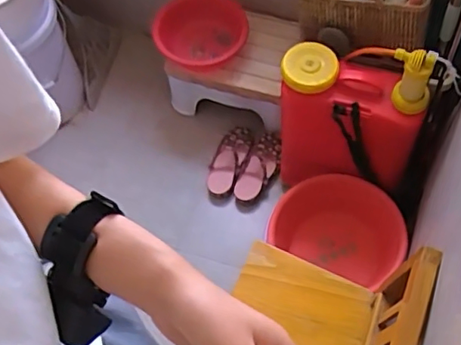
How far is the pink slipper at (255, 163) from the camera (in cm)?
156.1
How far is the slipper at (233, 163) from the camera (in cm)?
157.8
